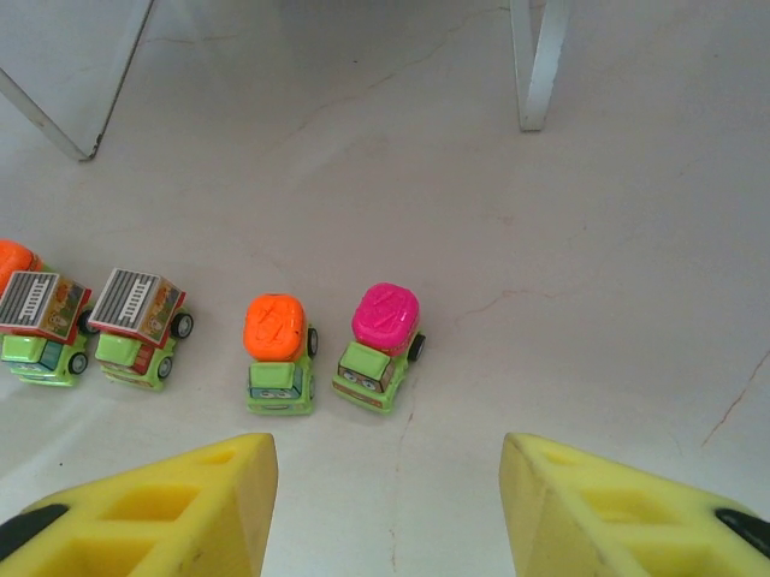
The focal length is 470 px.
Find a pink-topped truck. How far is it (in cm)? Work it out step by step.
Pixel: (389, 343)
Endpoints: (357, 404), (406, 289)
Size in the image = sqrt((406 - 357)^2 + (404 - 289)^2) = 125 px
Physical size: about 5.6 cm
Depth = focal length * physical size / size in the image = 470 * 5.6 / 125 = 21.1 cm
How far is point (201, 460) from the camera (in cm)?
7.7
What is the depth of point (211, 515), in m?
0.062
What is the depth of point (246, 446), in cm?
8.3
